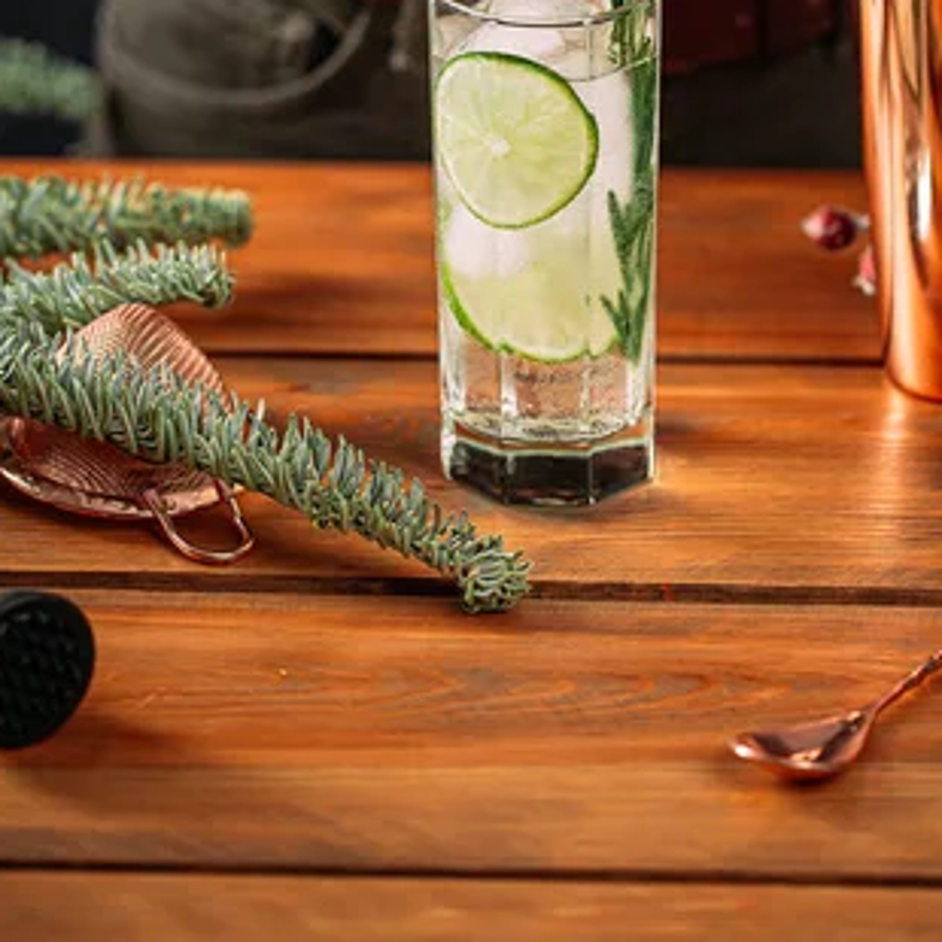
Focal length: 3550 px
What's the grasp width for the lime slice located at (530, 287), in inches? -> 1.9 in.
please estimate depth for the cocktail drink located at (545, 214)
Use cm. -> 94.3 cm.
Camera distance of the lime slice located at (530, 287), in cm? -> 95.3 cm.
